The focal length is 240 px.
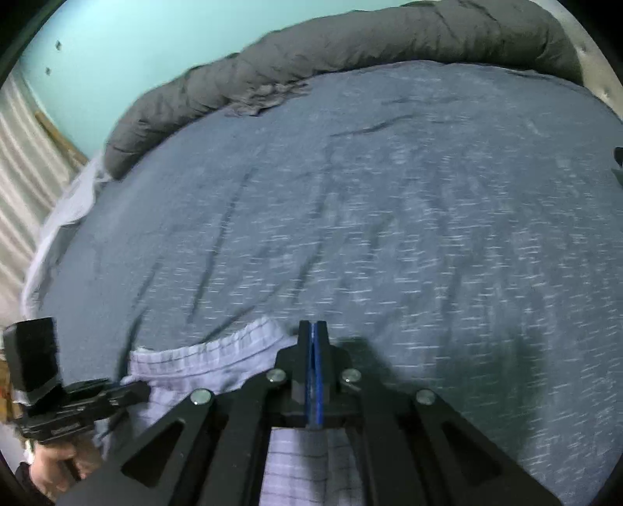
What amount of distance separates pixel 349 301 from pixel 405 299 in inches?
1.55

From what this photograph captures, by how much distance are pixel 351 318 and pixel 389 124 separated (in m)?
0.251

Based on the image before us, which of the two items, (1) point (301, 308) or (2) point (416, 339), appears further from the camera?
(1) point (301, 308)

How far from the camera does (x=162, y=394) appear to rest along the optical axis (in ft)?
0.498

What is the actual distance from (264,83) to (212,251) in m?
0.567

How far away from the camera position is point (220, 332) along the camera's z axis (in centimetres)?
19.0

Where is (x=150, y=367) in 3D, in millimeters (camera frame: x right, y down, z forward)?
(-132, 81, 151)

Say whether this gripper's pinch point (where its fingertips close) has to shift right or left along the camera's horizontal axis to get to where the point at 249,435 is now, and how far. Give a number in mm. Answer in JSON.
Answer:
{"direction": "left", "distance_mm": 17}

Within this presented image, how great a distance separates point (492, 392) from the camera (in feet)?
0.324

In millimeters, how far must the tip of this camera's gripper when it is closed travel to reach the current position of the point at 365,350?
40

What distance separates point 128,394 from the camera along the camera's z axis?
14.4 cm

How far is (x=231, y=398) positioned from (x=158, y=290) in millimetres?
249

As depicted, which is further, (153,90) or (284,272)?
(153,90)

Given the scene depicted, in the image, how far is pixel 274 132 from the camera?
1.157ft

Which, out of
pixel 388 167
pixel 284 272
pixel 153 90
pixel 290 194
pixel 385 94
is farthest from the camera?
pixel 153 90

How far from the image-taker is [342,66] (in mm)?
450

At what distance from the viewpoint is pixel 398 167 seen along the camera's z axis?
0.213 meters

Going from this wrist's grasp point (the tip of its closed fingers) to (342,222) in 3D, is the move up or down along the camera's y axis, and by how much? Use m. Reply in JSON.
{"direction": "up", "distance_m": 0.075}

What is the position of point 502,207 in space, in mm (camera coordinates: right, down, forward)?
(161, -51, 150)

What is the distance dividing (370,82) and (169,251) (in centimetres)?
46.2

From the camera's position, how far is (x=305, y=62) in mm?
463

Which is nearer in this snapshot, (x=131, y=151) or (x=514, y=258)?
(x=514, y=258)

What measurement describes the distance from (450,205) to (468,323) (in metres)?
0.099

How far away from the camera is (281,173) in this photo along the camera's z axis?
10.79 inches

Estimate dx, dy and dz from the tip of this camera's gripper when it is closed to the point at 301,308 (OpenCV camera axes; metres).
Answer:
(-0.009, -0.007, 0.048)

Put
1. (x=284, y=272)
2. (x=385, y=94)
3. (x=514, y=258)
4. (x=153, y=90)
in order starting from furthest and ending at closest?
(x=153, y=90) → (x=385, y=94) → (x=284, y=272) → (x=514, y=258)

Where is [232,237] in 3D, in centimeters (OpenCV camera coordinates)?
(-8.5, -3.3, 24.6)
